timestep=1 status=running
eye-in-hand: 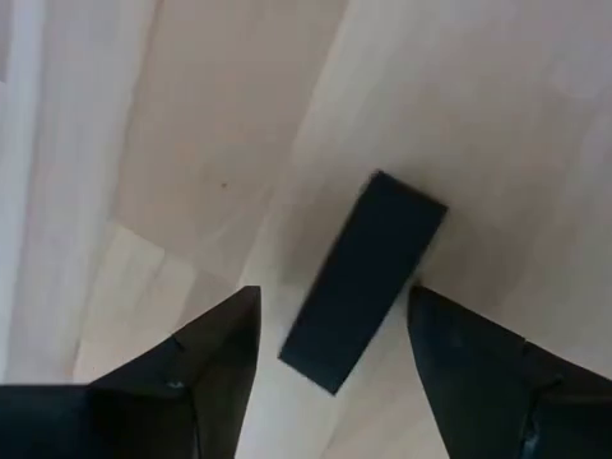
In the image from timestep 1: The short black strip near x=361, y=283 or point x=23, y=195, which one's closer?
The short black strip near x=361, y=283.
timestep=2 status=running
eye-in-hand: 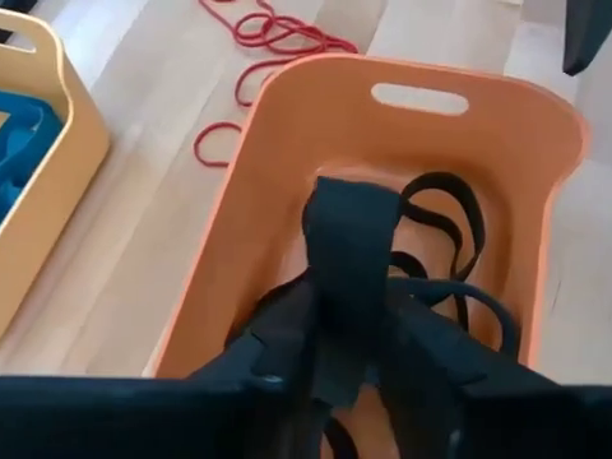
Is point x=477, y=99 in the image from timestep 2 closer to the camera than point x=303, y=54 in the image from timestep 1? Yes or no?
No.
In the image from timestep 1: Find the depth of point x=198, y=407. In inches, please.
Roughly 2.4 inches.
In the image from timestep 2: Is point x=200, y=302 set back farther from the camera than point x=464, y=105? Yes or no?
No.
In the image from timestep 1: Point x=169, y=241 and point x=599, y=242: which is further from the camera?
Point x=169, y=241.
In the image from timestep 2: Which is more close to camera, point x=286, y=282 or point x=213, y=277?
Point x=213, y=277.
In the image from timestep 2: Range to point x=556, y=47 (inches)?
Roughly 11.2 inches.
